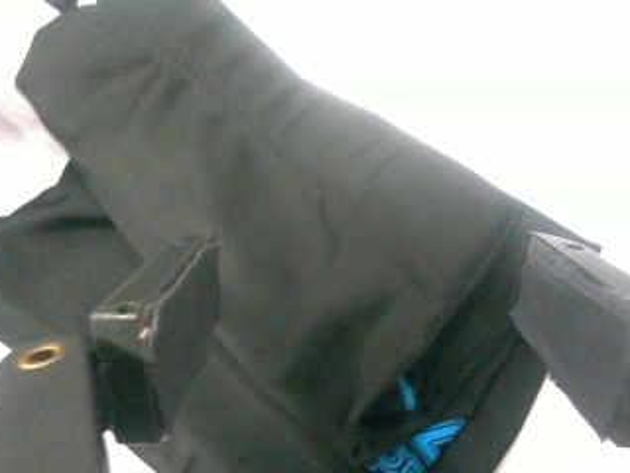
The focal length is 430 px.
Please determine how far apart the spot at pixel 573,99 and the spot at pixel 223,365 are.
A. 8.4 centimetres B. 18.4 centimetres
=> B. 18.4 centimetres
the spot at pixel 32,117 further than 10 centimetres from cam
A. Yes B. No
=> A. Yes
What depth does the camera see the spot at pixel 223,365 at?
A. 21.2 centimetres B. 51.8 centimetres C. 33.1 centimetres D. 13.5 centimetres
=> D. 13.5 centimetres
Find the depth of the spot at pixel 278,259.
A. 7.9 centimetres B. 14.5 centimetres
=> B. 14.5 centimetres
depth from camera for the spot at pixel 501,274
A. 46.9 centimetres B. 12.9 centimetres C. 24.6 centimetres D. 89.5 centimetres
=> B. 12.9 centimetres
